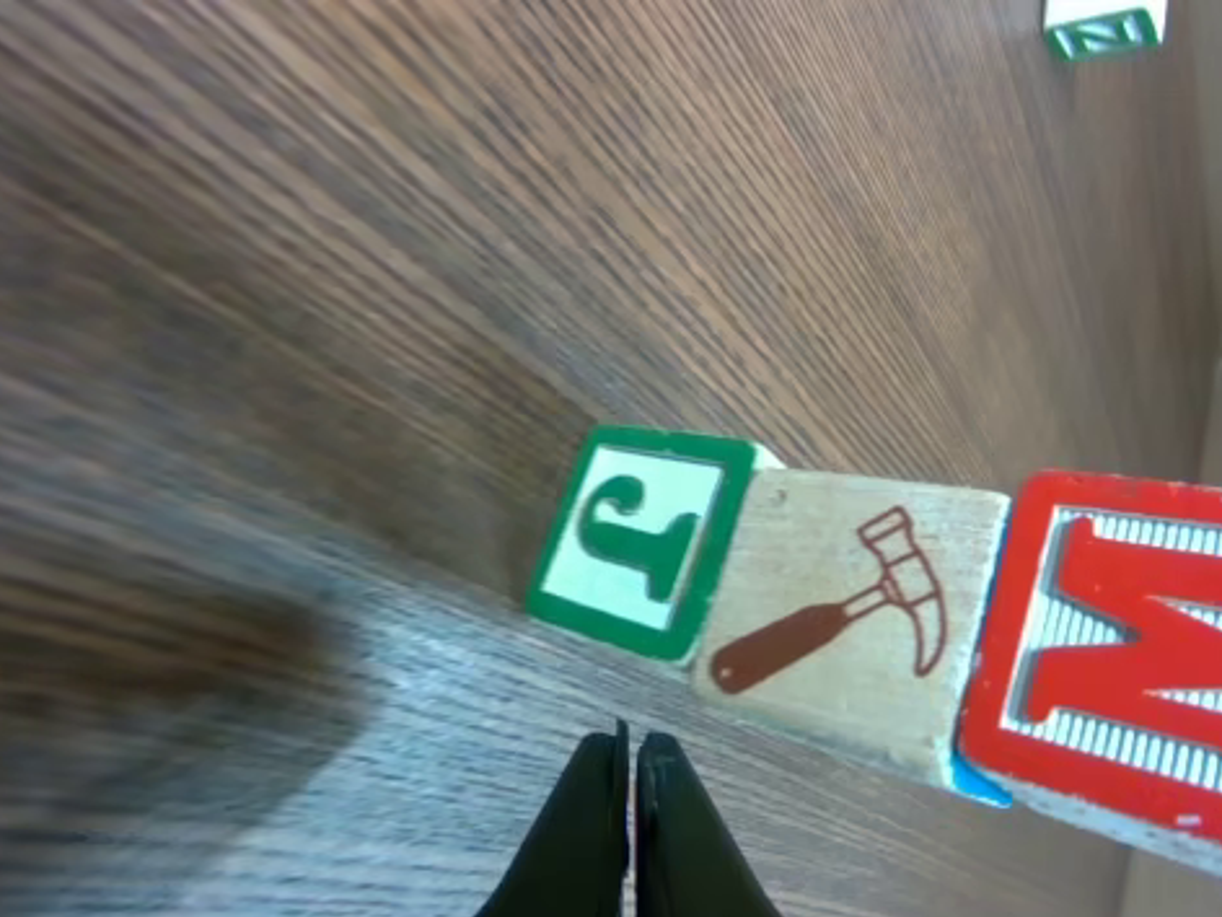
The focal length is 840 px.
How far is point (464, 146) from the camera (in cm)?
10.2
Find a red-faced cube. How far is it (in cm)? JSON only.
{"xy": [1184, 711], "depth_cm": 6.9}
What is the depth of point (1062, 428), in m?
0.341
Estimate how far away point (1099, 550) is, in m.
0.078
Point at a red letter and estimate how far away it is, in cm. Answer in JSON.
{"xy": [1124, 581], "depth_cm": 7.6}
